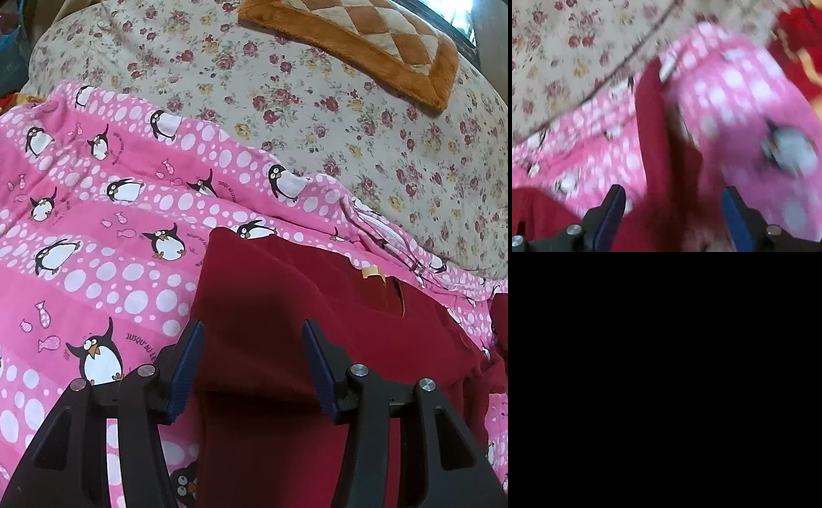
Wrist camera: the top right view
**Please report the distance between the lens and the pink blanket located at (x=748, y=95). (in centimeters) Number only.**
17.4

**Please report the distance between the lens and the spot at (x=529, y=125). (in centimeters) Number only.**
29.8

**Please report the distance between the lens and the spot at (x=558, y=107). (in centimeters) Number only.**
29.4

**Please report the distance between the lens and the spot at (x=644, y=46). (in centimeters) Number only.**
28.2

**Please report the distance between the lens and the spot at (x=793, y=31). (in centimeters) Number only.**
18.9

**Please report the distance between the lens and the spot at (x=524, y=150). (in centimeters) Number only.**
30.1

